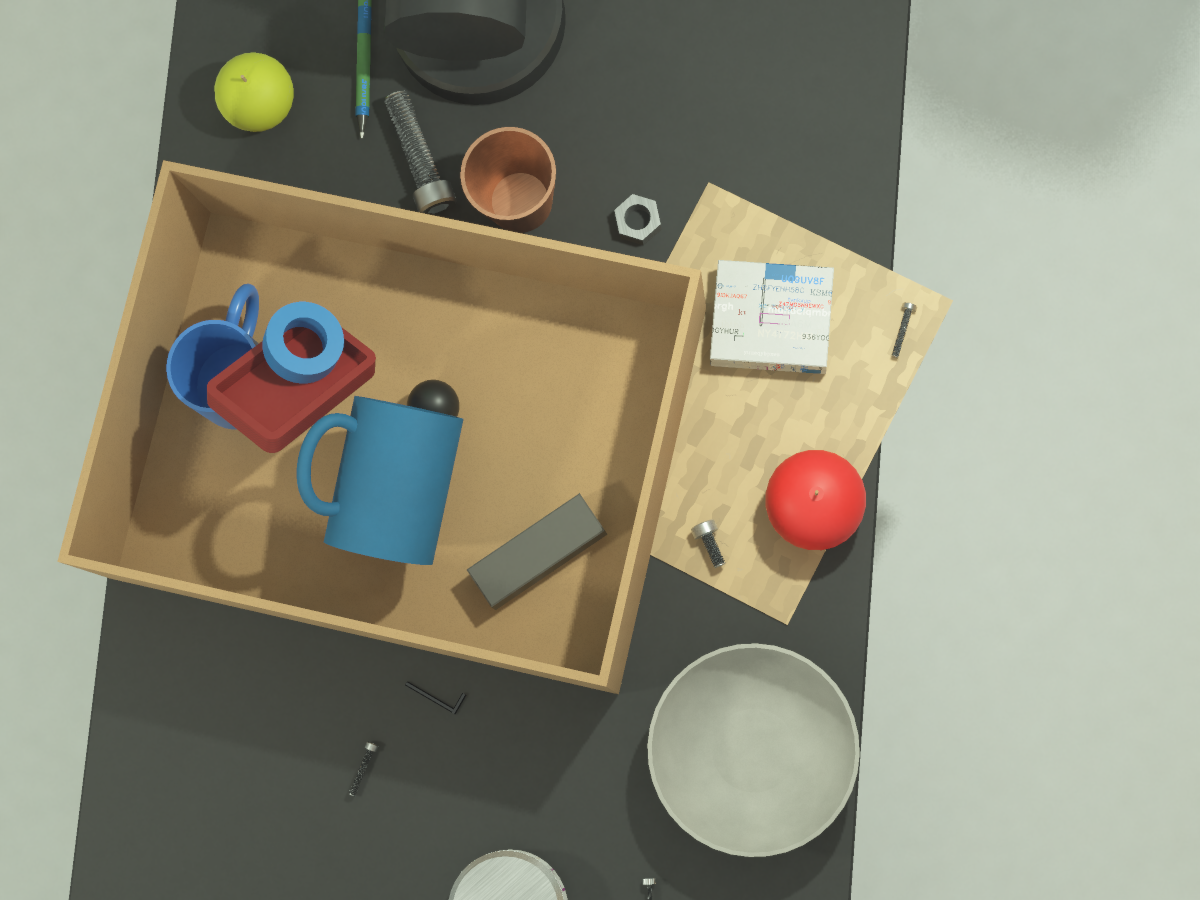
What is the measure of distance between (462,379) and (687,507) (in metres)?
0.198

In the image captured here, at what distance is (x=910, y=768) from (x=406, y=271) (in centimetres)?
83.4

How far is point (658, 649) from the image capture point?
5.283 feet

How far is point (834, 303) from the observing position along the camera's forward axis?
5.376ft

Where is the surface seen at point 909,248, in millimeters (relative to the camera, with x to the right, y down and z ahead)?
(325, -211, 2269)

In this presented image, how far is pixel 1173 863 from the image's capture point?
215.2cm

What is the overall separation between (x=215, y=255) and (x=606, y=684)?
47.6 centimetres

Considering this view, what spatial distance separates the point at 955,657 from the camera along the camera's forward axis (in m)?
2.200

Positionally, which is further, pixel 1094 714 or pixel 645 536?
pixel 1094 714

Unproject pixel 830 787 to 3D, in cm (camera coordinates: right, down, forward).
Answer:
(16.6, 24.3, 156.1)

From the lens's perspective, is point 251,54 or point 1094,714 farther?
point 1094,714

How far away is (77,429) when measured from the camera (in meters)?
2.311

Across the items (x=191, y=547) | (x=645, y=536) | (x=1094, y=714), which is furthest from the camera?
(x=1094, y=714)

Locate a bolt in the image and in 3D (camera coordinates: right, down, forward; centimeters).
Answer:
(903,327), at (22.8, -9.2, 162.3)

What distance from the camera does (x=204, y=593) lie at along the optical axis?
1520 mm

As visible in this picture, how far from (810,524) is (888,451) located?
2.309 ft

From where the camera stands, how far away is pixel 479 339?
165.3 cm

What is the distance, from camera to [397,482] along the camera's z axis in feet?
5.022
